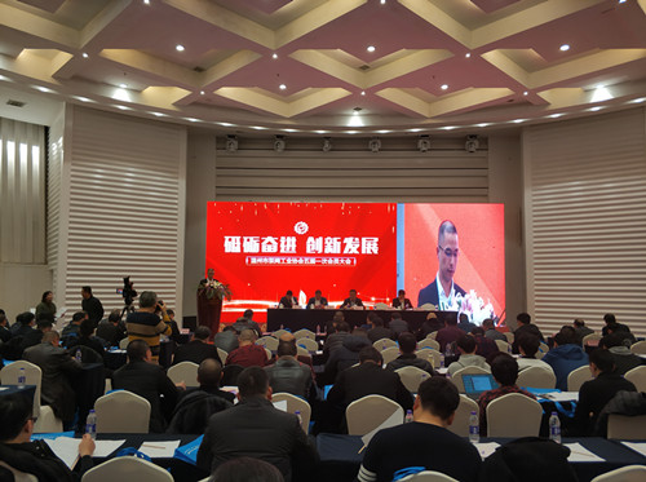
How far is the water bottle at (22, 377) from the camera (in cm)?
517.1
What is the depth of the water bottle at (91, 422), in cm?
319.9
